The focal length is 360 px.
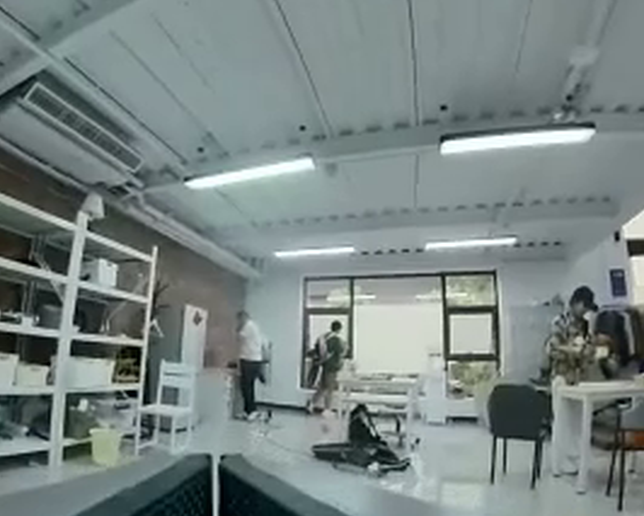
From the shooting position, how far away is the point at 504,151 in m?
3.50

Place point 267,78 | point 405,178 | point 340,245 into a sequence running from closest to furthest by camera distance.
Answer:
point 267,78 < point 405,178 < point 340,245

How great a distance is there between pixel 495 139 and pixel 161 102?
2.59 metres

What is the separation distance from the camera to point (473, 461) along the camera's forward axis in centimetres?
334.3

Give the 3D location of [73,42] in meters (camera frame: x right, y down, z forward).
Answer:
(-1.405, -1.349, 1.680)

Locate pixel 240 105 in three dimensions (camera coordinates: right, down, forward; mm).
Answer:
(-612, -1247, 2796)

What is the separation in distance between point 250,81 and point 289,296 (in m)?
3.88

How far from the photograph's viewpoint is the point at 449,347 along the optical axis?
5.60m

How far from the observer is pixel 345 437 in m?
3.92

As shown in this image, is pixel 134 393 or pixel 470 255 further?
pixel 470 255

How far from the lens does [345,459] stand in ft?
10.43

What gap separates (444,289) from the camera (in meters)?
5.70

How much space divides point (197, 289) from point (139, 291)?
177.7cm

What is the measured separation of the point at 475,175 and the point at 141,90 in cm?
340.0

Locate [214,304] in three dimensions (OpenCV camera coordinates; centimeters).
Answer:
(-167.7, 73.0, 553.6)

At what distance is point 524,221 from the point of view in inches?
180.47

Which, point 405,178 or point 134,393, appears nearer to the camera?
point 134,393

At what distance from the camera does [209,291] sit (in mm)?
5447

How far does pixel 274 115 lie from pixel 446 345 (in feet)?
14.15

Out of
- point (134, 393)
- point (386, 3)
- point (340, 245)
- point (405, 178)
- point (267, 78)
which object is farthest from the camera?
point (340, 245)

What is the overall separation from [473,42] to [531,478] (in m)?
3.29

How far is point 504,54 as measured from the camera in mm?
2324

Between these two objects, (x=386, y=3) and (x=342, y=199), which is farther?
(x=342, y=199)
